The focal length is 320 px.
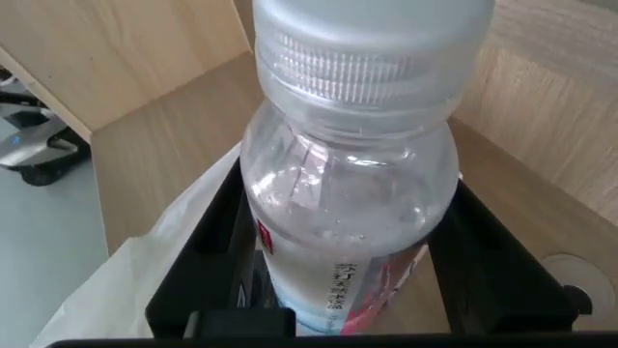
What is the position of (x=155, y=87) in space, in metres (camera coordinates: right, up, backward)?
(-0.265, 0.148, -0.546)

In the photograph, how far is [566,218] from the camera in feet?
1.001

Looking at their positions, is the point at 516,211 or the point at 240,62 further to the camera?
the point at 240,62

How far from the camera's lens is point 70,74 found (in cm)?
47.2

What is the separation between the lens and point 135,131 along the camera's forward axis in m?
0.504

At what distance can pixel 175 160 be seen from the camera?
1.462 ft

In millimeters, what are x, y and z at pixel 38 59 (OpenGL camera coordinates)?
(-382, 159, -441)

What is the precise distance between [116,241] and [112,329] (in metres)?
0.133

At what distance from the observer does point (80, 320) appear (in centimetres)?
25.0

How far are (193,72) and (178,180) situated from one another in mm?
239

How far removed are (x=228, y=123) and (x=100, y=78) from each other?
0.720 ft

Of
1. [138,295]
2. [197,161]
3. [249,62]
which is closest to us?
[138,295]

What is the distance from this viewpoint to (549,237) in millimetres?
300

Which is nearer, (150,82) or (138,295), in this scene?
(138,295)

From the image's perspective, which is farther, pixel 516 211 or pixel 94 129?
pixel 94 129

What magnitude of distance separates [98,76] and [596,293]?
2.183 feet

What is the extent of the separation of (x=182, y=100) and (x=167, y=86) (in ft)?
0.142

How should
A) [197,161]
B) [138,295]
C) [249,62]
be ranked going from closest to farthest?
1. [138,295]
2. [197,161]
3. [249,62]

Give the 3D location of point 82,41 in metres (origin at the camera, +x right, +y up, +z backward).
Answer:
(-0.328, 0.190, -0.453)

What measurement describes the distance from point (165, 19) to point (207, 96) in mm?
128

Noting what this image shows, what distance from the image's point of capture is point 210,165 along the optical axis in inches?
16.89

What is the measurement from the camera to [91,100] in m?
0.507

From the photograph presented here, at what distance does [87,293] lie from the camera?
0.261 m
